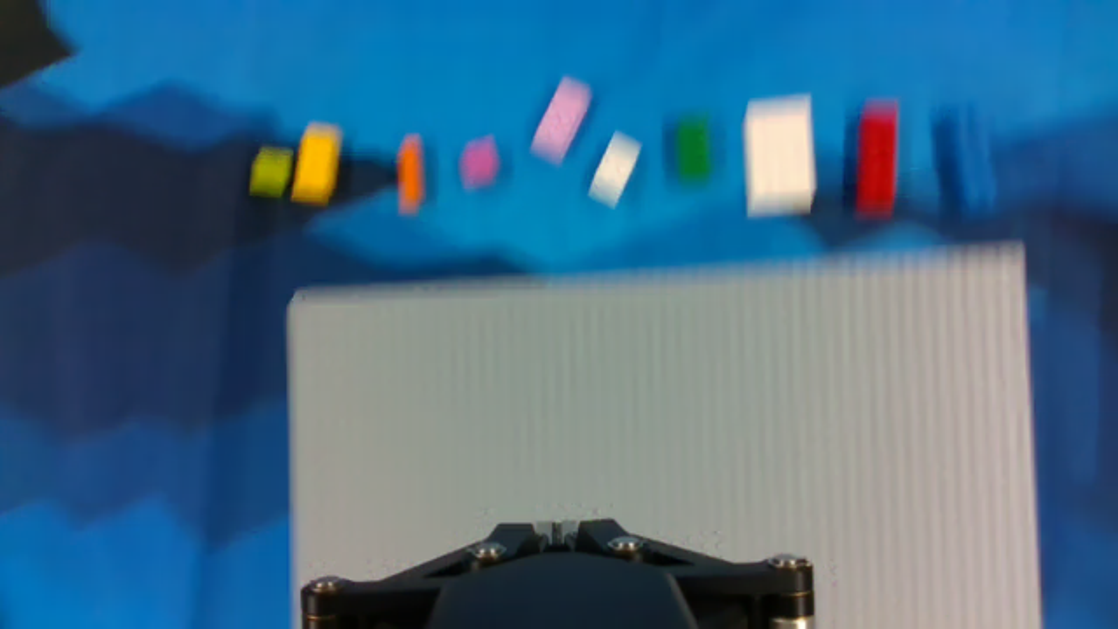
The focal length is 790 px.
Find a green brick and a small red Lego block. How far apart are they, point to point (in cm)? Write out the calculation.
Green brick: pixel (273, 163), depth ~ 42.2 cm
Small red Lego block: pixel (879, 114), depth ~ 40.7 cm
Gap across the image ~ 31.8 cm
Depth gap = 42.2 - 40.7 = 1.5 cm
Total distance = sqrt(gap across the image**2 + depth gap**2) = sqrt(31.8**2 + 1.5**2) = 31.8 cm
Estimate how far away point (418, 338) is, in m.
0.43
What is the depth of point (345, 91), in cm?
43.2
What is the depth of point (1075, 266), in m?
0.41
